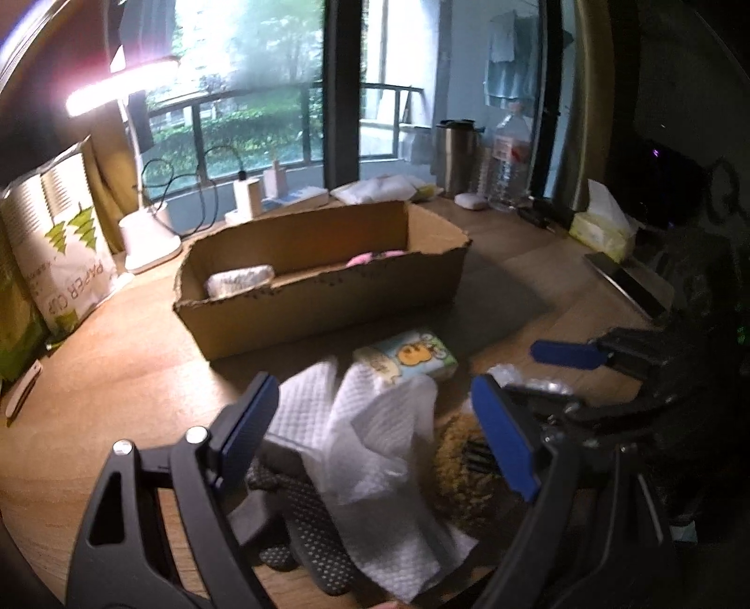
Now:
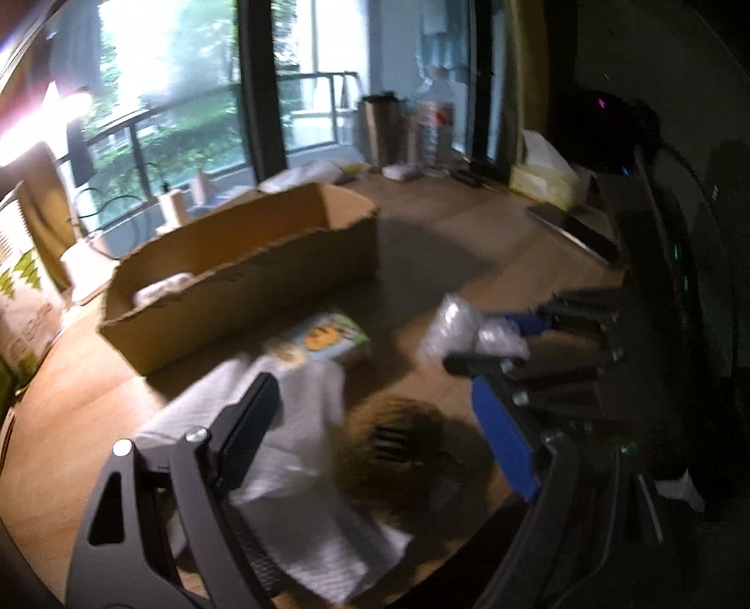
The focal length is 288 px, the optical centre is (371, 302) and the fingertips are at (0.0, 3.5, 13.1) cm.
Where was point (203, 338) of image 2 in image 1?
[283, 336]
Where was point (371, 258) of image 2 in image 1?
[454, 284]
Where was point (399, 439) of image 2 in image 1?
[486, 454]
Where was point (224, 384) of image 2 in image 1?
[323, 386]
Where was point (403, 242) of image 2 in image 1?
[478, 273]
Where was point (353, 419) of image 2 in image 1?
[450, 433]
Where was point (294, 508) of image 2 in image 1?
[381, 511]
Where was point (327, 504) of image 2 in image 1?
[412, 508]
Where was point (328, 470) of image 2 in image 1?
[414, 477]
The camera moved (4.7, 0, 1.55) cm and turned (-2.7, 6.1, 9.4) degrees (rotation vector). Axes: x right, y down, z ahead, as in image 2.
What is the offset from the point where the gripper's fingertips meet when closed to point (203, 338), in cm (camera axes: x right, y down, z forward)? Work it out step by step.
Match in image 1: (283, 336)
Lens distortion: too large to triangulate
Estimated depth ≈ 20.8 cm
Right of the camera ≈ -14.0 cm
Down from the camera ≈ 3.0 cm
Offset = (right, down, depth) - fingertips = (-14.0, 3.0, 20.8) - (0.0, 3.5, 13.1) = (-14.0, -0.5, 7.7) cm
Between the fingers? no
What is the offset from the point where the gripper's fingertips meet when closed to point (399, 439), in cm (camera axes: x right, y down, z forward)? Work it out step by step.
Match in image 1: (486, 454)
Lens distortion: too large to triangulate
Estimated depth ≈ 12.8 cm
Right of the camera ≈ 1.3 cm
Down from the camera ≈ 6.6 cm
Offset = (right, down, depth) - fingertips = (1.3, 6.6, 12.8) - (0.0, 3.5, 13.1) = (1.3, 3.1, -0.3) cm
Between the fingers? no
